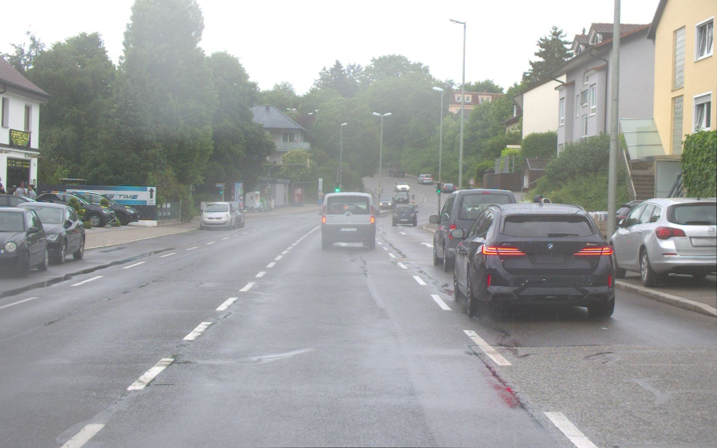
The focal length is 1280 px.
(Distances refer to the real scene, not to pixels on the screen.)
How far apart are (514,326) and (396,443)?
7725 millimetres

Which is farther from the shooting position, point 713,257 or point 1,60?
point 1,60

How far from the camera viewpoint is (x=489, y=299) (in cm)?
1563

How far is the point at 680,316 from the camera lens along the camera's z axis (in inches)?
681

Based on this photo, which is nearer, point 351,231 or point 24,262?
point 24,262

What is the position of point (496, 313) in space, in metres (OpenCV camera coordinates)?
(1.74, 1.15, 15.79)

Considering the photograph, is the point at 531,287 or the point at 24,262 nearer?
the point at 531,287

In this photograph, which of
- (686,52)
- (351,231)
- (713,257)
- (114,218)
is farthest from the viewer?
(114,218)

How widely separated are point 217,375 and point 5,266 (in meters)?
15.3

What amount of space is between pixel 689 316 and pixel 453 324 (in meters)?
3.50

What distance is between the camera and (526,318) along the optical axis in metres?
15.7

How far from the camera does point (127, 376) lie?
37.0 ft

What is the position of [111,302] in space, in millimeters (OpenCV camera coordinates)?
(-3795, 1276, 19806)

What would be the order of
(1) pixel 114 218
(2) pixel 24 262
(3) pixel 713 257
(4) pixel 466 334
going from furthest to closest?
(1) pixel 114 218
(2) pixel 24 262
(3) pixel 713 257
(4) pixel 466 334

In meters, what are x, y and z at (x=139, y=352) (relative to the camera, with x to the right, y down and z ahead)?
(-2.25, 1.38, 13.29)

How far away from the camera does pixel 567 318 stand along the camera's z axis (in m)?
15.7

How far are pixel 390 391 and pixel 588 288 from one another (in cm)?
577

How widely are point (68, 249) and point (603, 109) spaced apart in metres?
44.0

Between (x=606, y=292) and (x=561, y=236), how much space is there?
0.88 meters

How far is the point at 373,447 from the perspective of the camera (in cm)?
806

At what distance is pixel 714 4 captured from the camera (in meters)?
49.2

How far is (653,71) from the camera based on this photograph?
66.6 metres

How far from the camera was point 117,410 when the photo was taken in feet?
31.3
